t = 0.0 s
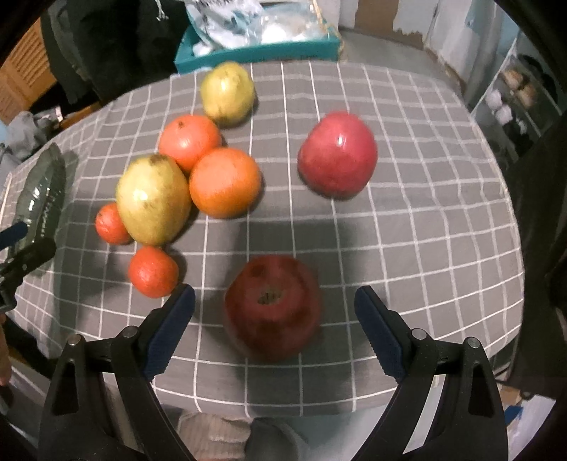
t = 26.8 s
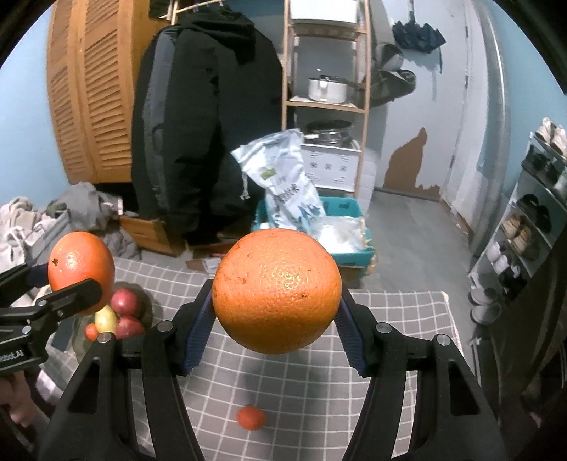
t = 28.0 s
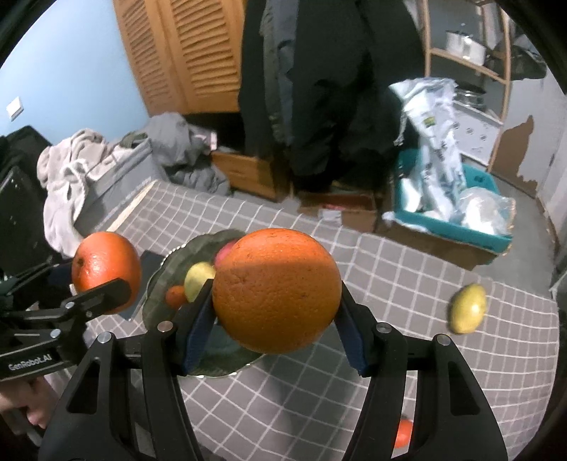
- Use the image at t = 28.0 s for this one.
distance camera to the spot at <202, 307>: 8.9 centimetres.
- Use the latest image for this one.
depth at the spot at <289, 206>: 94.7 centimetres.
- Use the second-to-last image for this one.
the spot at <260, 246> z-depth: 9.2 centimetres.
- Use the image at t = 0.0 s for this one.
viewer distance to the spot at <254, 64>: 23.4 centimetres.
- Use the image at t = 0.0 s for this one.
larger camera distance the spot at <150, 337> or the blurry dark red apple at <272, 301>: The blurry dark red apple at <272, 301>.
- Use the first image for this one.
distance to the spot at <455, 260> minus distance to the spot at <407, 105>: -6.0 centimetres.
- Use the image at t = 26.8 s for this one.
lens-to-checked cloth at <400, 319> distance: 38.3 centimetres.
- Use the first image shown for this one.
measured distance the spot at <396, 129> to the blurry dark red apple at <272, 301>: 24.7 centimetres.
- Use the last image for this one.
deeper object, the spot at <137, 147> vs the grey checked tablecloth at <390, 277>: The spot at <137, 147>.
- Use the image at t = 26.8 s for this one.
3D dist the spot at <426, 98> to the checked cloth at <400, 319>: 152.5 centimetres.
